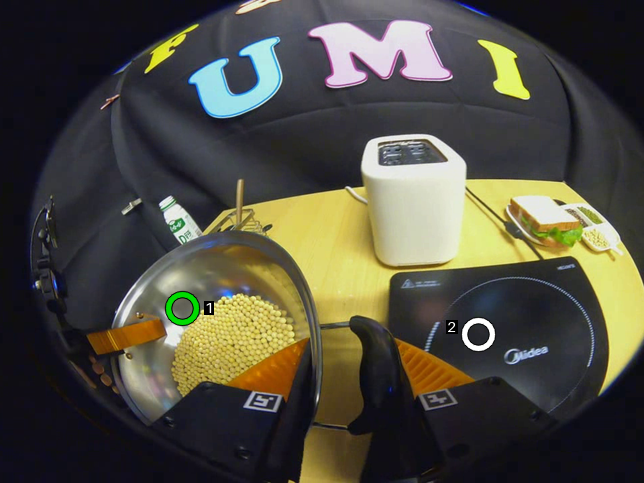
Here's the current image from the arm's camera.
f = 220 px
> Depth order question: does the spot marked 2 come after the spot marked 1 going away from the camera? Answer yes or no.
No
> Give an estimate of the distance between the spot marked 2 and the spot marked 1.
Roughly 32.5 centimetres
